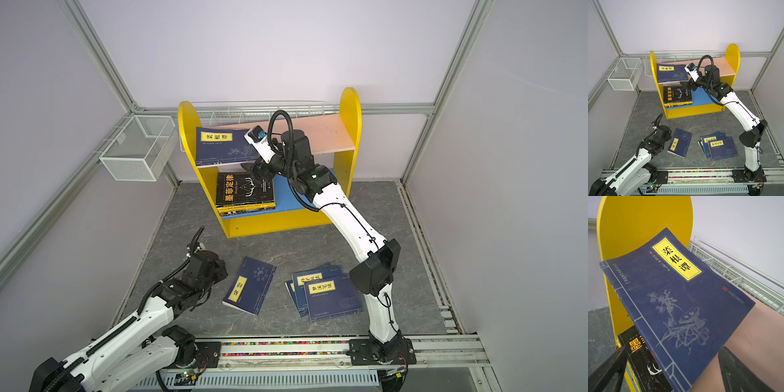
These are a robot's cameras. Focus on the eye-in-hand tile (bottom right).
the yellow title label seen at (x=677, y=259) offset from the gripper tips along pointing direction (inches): 5
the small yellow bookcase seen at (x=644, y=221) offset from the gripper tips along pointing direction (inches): 6
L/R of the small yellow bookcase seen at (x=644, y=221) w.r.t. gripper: left
